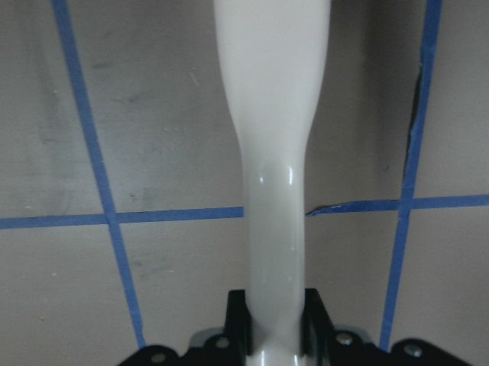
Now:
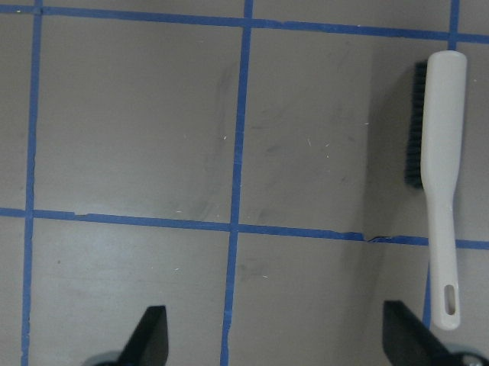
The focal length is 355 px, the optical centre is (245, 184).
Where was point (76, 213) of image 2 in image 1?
out of view
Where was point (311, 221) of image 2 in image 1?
[218, 198]
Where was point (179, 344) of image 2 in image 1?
[89, 347]
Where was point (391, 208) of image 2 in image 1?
[336, 166]
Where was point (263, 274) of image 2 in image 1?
[167, 268]
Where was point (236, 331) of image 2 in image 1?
[151, 329]
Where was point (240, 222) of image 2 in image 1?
[118, 210]
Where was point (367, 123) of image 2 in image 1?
hidden
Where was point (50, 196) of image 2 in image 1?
out of view
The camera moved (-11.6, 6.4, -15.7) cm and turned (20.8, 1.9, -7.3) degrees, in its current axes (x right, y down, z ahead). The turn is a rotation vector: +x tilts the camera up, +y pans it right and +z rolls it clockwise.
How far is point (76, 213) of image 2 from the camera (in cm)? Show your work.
Match in image 1: out of view, so can't triangulate
Estimated depth ≈ 42.1 cm
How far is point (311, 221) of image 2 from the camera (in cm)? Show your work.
Match in image 1: (218, 198)
Lens distortion: small
Corrected for the turn = (218, 198) rotated by (-20.8, -1.9, 7.3) degrees = (193, 330)
Parallax in x = 193 - 311 = -118 px
Pixels from centre = 193 - 245 = -52 px
Depth = (focal length × move right - pixels from centre × move ahead) / parallax = (355 × (-11.6) - (-52) × (-15.7)) / (-118) = (-4118 - 816.4) / (-118) = -4934.4 / (-118) = 41.8 cm
